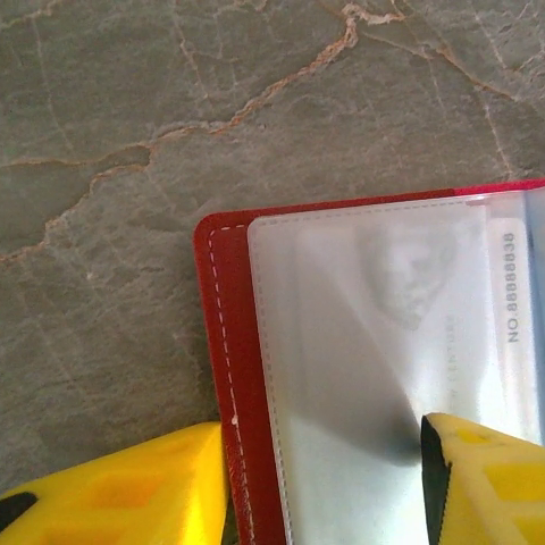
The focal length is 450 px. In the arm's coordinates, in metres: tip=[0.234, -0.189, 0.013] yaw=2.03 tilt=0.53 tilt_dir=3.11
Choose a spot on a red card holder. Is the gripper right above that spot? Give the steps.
Red card holder: at (220, 235)
Spot straight below the gripper: (330, 438)
Gap right in the picture: about -0.022 m
Gap up in the picture: about 0.042 m
Picture right, in the arm's axes = (cos(yaw), sin(yaw)) = (cos(2.03), sin(2.03)) = (-0.443, 0.896)
Picture up, in the arm's axes = (-sin(yaw), cos(yaw)) = (-0.896, -0.443)
Move = gap right * picture right + gap up * picture up = -0.022 * (-0.443, 0.896) + 0.042 * (-0.896, -0.443) = (-0.028, -0.038) m
Target = tip + move = (0.234, -0.189) + (-0.028, -0.038) = (0.206, -0.227) m
Length of the move = sqrt((-0.028)^2 + (-0.038)^2) = 0.047 m
Lined up (within 0.02 m)? 0.047 >= 0.02, so no
